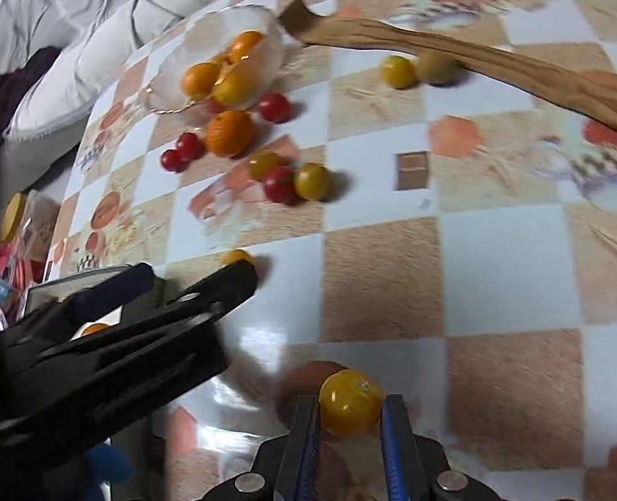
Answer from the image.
What's the distance to pixel column 450, row 239 from the camera position? (in mm) Just the number. Answer: 186
How far apart, point to point, are pixel column 585, row 455 and pixel column 450, row 239? (in mm) Just the number. Answer: 125
Depth estimate for pixel column 585, row 455, please. (in mm) Just the number. Answer: 119
Between pixel column 471, row 190 and pixel column 372, row 4, what's closest to the camera? Answer: pixel column 471, row 190
From the camera, how far is pixel column 335, row 145? (in mm) Just the number. Answer: 243
